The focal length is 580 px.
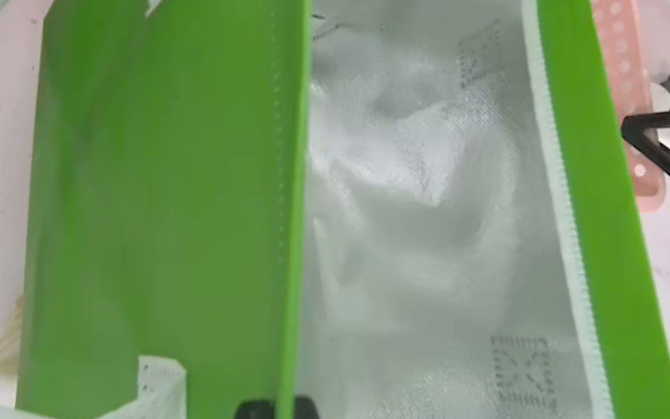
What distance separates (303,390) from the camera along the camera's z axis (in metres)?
0.229

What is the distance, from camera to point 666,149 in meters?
0.430

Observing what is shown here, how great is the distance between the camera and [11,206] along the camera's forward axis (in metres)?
0.341

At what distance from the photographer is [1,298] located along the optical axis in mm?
337
